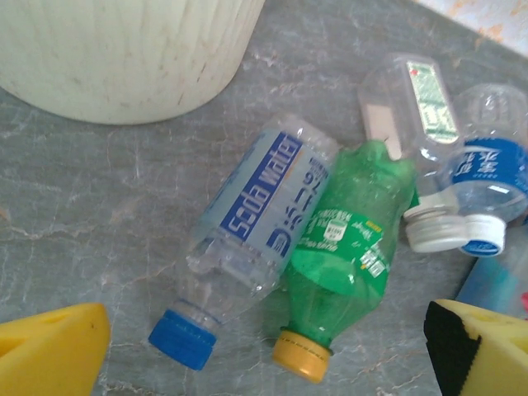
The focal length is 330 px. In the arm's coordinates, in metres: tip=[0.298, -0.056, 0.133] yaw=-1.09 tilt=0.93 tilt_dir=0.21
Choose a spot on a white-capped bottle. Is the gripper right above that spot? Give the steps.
White-capped bottle: at (404, 99)
Spot straight below the gripper: (212, 332)
Error right in the image: about 0.139 m
Error up in the image: about 0.169 m
Image right, in the arm's axes = (cos(yaw), sin(yaw)) = (cos(-1.09), sin(-1.09)) = (0.462, -0.887)
Image up, in the arm's axes = (-sin(yaw), cos(yaw)) = (0.887, 0.462)
Move = error right * image right + error up * image up = 0.139 * (0.462, -0.887) + 0.169 * (0.887, 0.462) = (0.214, -0.045) m
New position = tip + move = (0.298, -0.056) + (0.214, -0.045) = (0.512, -0.101) m
Distance to move = sqrt(0.214^2 + (-0.045)^2) = 0.219 m
Lined up (within 0.02 m)? 0.219 >= 0.02, so no
